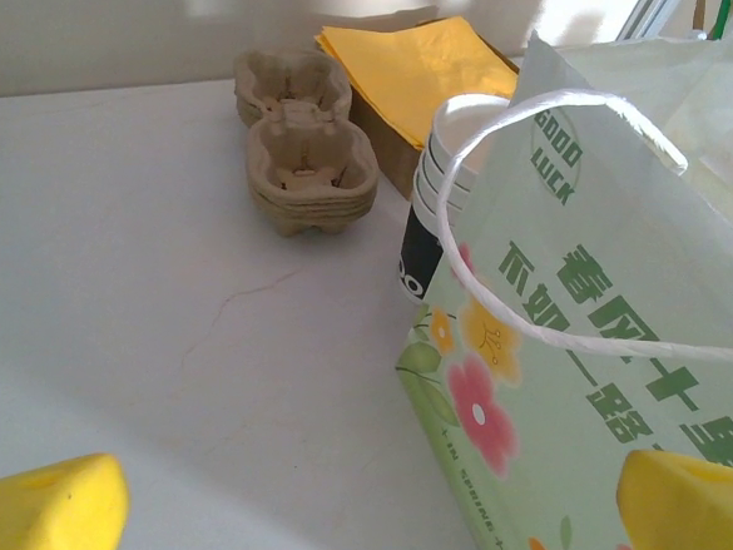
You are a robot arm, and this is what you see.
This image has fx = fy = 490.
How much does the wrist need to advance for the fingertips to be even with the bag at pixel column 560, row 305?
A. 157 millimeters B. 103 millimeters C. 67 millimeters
B.
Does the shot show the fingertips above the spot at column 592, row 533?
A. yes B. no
A.
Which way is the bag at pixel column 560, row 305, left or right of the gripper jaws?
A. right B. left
A.
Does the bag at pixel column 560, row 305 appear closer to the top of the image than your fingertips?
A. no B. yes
B.
